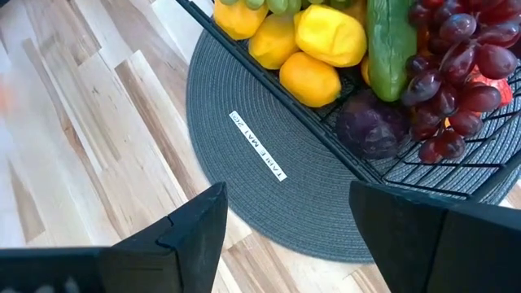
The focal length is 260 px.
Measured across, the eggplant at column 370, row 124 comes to six centimetres.
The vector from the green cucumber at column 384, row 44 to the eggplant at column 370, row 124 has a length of six centimetres.
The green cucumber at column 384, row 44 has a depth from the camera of twenty centimetres.
